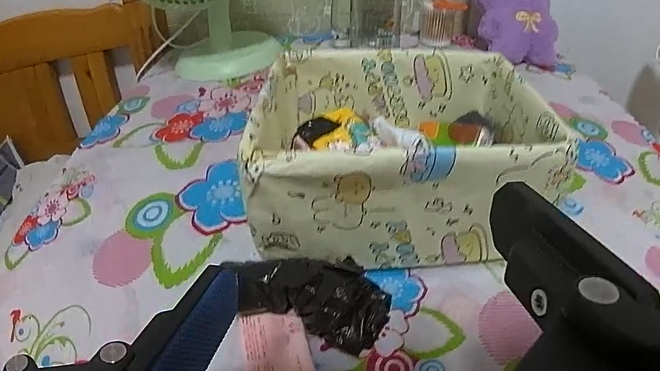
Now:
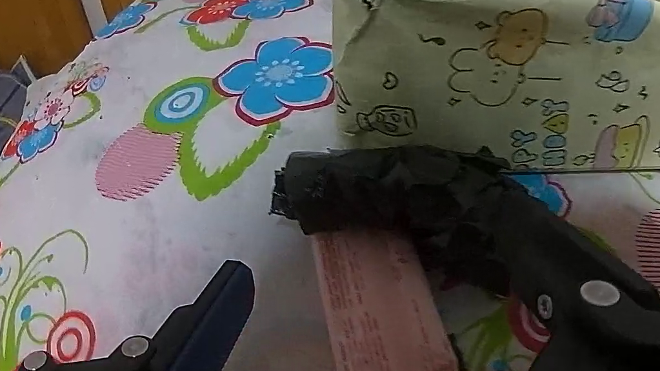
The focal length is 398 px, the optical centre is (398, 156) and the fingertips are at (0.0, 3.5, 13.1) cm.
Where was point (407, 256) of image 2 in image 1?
[296, 329]
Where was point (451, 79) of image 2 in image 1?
[315, 216]
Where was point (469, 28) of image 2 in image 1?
[318, 186]
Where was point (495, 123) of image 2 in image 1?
[354, 240]
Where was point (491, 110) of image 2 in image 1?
[349, 232]
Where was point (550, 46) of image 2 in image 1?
[378, 190]
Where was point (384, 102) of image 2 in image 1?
[275, 230]
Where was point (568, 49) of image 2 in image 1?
[394, 190]
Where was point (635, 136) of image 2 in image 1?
[474, 239]
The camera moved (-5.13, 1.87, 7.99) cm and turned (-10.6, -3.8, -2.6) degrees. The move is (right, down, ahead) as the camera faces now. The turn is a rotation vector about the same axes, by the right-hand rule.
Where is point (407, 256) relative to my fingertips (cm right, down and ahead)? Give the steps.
Match in image 1: (296, 329)
Lens distortion: too large to triangulate
Depth ~ 14.6 cm
Right of the camera = (x - centre x) * depth / focal length = (407 - 398) * 14.6 / 398 = 0.3 cm
Down from the camera = (y - centre y) * depth / focal length = (256 - 156) * 14.6 / 398 = 3.7 cm
Offset = (right, down, depth) - fingertips = (0.3, 3.7, 14.6) - (0.0, 3.5, 13.1) = (0.3, 0.2, 1.5) cm
Between the fingers? maybe
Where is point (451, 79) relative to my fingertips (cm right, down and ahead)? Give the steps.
Match in image 1: (315, 216)
Lens distortion: small
Without the rotation = (315, 216) rotated by (10.6, 3.8, 2.6) degrees = (342, 139)
Parallax in x = 342 - 451 = -109 px
Pixels from centre = 342 - 398 = -56 px
Depth = (focal length * move right - pixels from centre * move ahead) / parallax = (398 * (-5.13) - (-56) * 7.99) / (-109) = (-2041.74 - (-447.44)) / (-109) = -1594.3 / (-109) = 14.6 cm
Right of the camera = (x - centre x) * depth / focal length = (451 - 398) * 14.6 / 398 = 1.9 cm
Down from the camera = (y - centre y) * depth / focal length = (79 - 156) * 14.6 / 398 = -2.8 cm
Offset = (right, down, depth) - fingertips = (1.9, -2.8, 14.6) - (0.0, 3.5, 13.1) = (1.9, -6.3, 1.5) cm
Between the fingers? no
